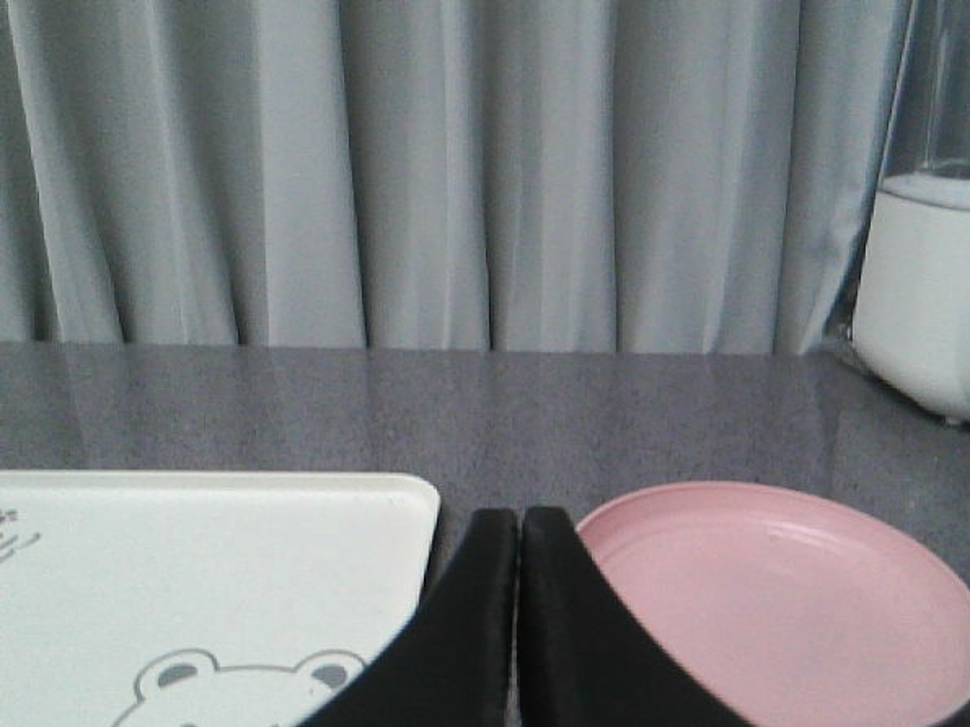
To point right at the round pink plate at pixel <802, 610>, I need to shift 14.3 cm to the right and 19.2 cm down.
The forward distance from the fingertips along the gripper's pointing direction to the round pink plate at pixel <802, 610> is 23.4 cm.
